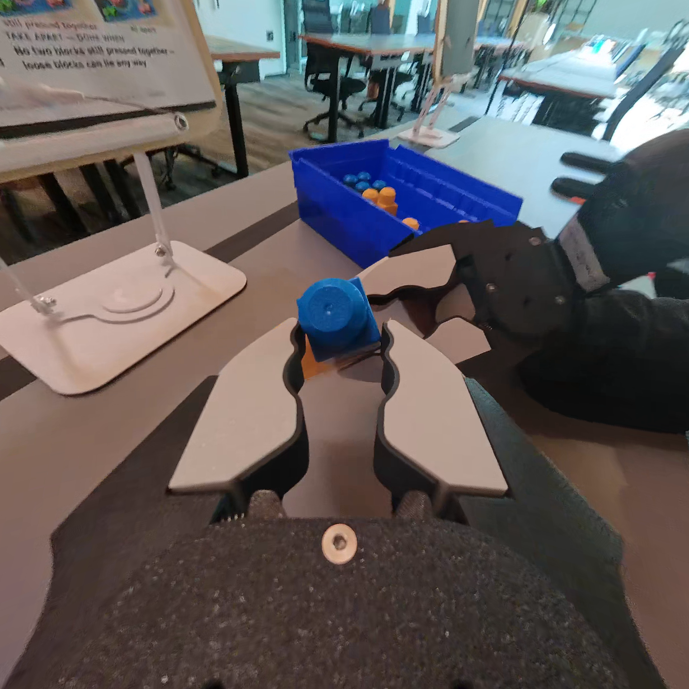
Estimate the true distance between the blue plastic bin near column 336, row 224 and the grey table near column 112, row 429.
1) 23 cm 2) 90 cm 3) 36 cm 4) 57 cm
3
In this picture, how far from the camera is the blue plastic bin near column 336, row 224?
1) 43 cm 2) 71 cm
1
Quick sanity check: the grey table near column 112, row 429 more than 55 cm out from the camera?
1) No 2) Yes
1
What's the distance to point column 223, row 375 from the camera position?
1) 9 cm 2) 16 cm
1
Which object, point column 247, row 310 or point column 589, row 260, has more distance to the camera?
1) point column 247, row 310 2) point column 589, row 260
1
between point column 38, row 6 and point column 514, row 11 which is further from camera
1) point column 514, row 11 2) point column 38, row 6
1
